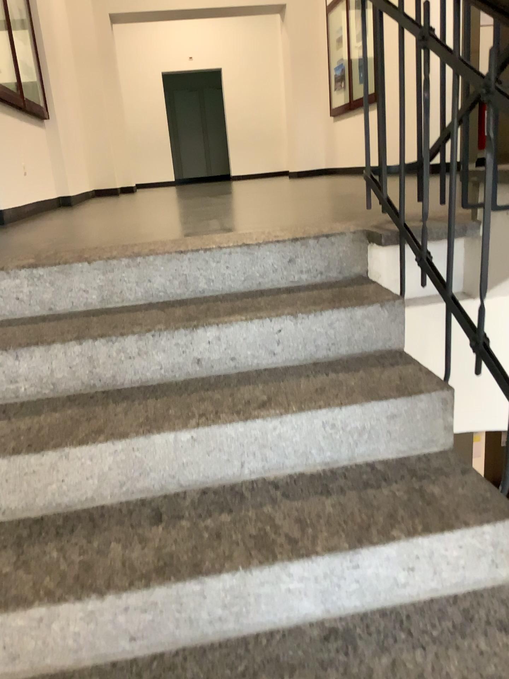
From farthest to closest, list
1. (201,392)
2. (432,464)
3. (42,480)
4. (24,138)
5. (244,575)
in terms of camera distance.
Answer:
(24,138) → (201,392) → (432,464) → (42,480) → (244,575)

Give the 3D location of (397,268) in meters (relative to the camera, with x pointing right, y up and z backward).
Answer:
(0.47, 0.21, -1.85)

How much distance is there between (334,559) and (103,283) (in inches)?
43.6

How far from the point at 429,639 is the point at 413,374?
62 cm

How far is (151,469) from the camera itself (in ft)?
4.32

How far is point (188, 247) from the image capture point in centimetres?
183

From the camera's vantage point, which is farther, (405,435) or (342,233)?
(342,233)

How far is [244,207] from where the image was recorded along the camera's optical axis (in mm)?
3055

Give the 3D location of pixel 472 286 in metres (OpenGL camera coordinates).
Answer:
(0.77, 0.16, -1.97)

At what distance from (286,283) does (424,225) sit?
47 centimetres

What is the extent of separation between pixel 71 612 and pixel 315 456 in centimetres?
62

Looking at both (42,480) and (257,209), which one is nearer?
(42,480)

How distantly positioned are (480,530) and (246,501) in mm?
500

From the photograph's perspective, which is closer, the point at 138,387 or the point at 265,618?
the point at 265,618

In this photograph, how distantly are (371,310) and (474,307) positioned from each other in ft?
1.71

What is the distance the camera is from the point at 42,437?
1296mm

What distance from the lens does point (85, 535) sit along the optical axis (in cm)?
119

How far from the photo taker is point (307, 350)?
1.61 meters

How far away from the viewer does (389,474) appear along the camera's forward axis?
134 centimetres

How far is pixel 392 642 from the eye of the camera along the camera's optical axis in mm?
1062

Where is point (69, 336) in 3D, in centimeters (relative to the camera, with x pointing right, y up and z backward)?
(-50, -1, -153)

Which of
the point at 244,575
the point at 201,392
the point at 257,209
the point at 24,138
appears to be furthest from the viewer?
the point at 24,138

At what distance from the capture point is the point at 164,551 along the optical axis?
3.69 ft
